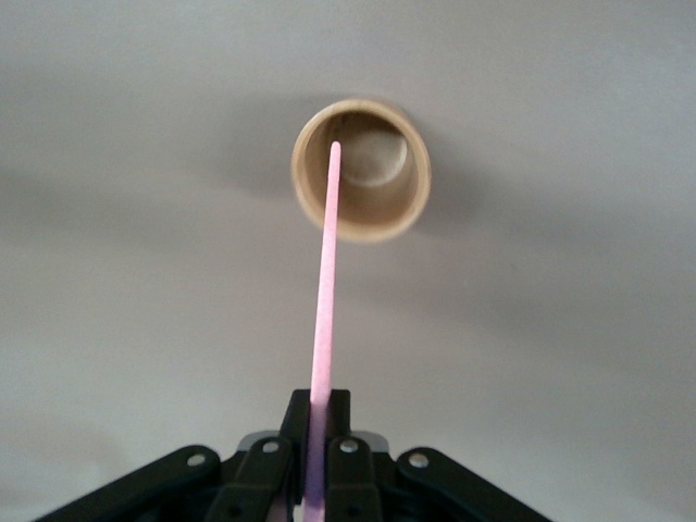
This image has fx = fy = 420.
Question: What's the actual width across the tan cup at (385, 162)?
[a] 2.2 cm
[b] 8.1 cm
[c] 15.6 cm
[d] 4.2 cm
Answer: b

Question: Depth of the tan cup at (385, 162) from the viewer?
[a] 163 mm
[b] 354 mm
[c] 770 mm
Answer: b

